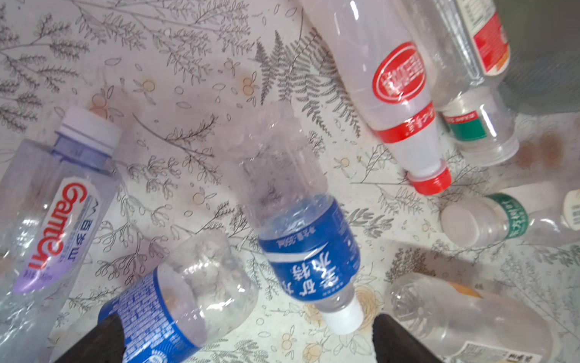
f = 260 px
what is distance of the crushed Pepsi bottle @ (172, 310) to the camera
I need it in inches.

It's about 5.4 in away.

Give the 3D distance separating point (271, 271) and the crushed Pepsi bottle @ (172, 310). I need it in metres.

It's about 0.097 m.

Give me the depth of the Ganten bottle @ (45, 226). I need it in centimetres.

The depth is 11.8 cm.

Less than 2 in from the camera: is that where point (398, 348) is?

No.

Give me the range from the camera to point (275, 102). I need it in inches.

About 8.7 in from the camera.

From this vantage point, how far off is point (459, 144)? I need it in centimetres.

It's roughly 27.8 cm from the lens.

